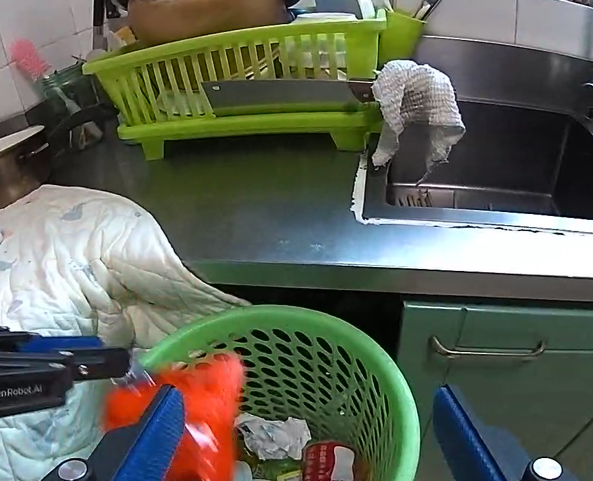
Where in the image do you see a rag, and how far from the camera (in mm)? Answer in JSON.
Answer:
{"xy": [412, 102], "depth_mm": 407}

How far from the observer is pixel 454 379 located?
16.61 inches

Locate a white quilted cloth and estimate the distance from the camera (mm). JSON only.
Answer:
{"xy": [65, 259], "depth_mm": 385}

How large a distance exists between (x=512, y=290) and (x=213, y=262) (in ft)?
0.921

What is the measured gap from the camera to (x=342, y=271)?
35.8cm

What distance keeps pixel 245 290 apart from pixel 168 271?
0.261 feet

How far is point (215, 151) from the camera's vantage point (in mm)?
580

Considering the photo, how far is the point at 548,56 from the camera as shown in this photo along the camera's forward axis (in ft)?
1.977

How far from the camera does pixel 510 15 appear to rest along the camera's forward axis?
599mm

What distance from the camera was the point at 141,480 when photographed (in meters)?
0.078

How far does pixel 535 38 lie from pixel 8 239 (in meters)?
0.950

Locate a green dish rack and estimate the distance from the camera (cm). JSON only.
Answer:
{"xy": [241, 125], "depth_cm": 51.3}

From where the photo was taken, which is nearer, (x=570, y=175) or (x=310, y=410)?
(x=310, y=410)

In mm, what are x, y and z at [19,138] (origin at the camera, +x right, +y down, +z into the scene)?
(-517, -207, 611)

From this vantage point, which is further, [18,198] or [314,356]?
[18,198]

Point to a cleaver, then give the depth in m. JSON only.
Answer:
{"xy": [274, 95], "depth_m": 0.467}

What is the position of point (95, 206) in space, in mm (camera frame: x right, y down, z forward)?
(-261, -50, 480)

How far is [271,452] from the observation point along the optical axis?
1.390 ft

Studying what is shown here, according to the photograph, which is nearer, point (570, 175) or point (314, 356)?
point (314, 356)

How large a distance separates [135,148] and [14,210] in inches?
9.26

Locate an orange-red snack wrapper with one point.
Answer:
[189,409]

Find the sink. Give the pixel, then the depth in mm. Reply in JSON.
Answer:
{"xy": [536, 174], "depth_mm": 716}

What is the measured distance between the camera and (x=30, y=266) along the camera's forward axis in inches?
15.43
